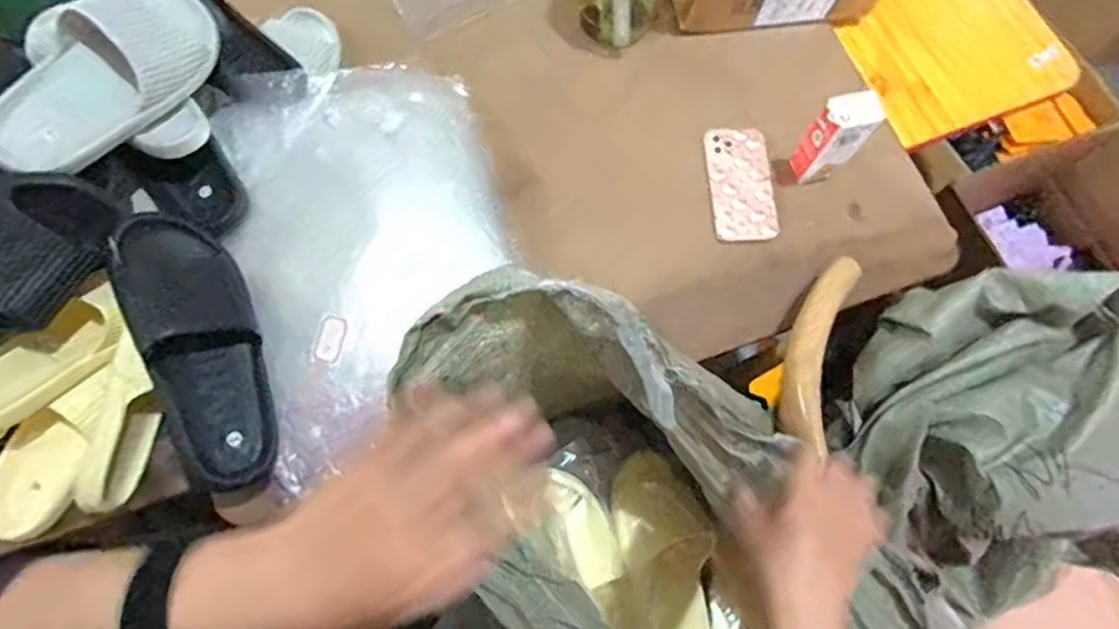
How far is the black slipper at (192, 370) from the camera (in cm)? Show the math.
Edges: (147, 213), (260, 481)
Actual size across the line of sight ≈ 29.5 cm
Apparent size = √((260 − 147)² + (481 − 213)²) = 291 px
Focal length ≈ 600 px
Depth = focal length × actual size ÷ apparent size = 600 × 29.5 ÷ 291 = 60.8 cm
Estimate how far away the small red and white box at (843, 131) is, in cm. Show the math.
Edges: (876, 92), (795, 182)
Actual size across the line of sight ≈ 14.9 cm
Apparent size = √((876 − 795)² + (182 − 92)²) = 121 px
Depth = focal length × actual size ÷ apparent size = 600 × 14.9 ÷ 121 = 73.9 cm
